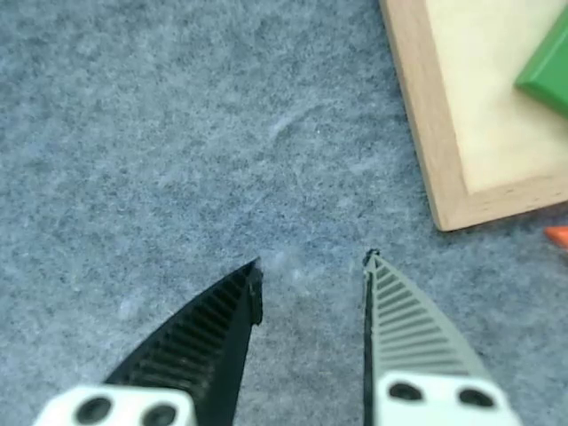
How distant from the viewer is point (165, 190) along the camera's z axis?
0.132 meters

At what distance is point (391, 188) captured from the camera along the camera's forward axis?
0.414 feet

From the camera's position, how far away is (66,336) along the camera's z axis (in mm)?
148

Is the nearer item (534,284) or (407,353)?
(407,353)

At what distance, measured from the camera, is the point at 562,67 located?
4.14 inches

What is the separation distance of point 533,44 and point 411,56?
0.115 ft

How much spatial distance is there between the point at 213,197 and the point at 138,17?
2.32 inches

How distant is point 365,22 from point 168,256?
97mm

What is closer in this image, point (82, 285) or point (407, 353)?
point (407, 353)

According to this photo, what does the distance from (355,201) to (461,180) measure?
0.031 m

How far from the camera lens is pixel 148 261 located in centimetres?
13.8

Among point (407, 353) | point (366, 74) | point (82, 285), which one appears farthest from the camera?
point (82, 285)

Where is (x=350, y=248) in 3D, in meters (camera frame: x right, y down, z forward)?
(0.022, 0.011, 0.131)

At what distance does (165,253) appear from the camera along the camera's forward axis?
0.450ft

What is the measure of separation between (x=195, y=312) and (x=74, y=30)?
9.5cm

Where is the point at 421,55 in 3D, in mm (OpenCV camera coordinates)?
(37, -43, 109)

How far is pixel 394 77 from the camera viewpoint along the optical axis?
11.9cm

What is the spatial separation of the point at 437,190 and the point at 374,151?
0.073 feet

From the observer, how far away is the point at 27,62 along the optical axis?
128 millimetres

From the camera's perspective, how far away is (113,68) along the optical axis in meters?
0.126

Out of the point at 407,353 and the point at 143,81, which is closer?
the point at 407,353

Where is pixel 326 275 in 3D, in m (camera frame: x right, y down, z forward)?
(0.014, 0.020, 0.134)

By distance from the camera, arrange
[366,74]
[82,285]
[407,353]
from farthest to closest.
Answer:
[82,285]
[366,74]
[407,353]
